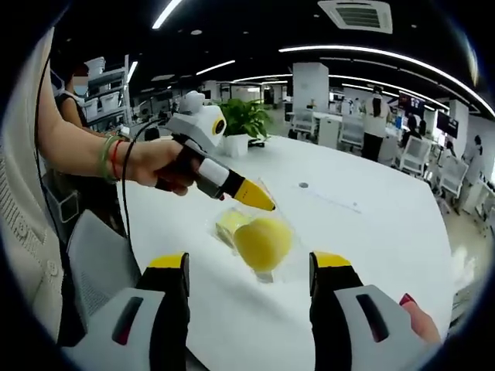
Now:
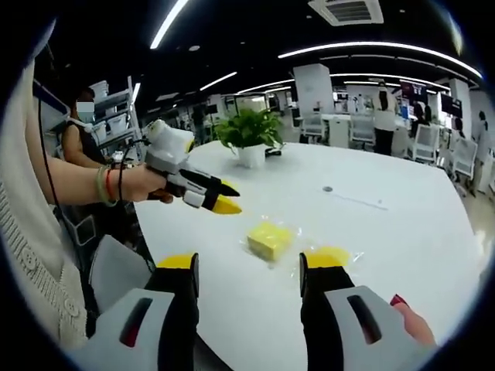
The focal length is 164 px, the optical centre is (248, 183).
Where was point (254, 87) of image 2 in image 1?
[251, 77]
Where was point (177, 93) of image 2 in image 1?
[173, 75]
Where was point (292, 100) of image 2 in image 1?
[287, 95]
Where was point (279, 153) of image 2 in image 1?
[262, 145]
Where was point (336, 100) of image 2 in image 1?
[332, 100]
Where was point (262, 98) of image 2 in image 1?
[257, 89]
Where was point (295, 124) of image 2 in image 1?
[286, 118]
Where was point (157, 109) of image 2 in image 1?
[151, 89]
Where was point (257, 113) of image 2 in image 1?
[244, 103]
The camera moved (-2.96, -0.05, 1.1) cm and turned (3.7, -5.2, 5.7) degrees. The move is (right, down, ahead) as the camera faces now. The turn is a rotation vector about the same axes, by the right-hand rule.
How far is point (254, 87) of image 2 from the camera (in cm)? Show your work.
Same point in image 1: (251, 77)
Lens distortion: too large to triangulate
Estimated depth ≈ 522.2 cm
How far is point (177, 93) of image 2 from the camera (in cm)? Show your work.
Same point in image 1: (173, 75)
Lens distortion: too large to triangulate
Estimated depth ≈ 475.0 cm
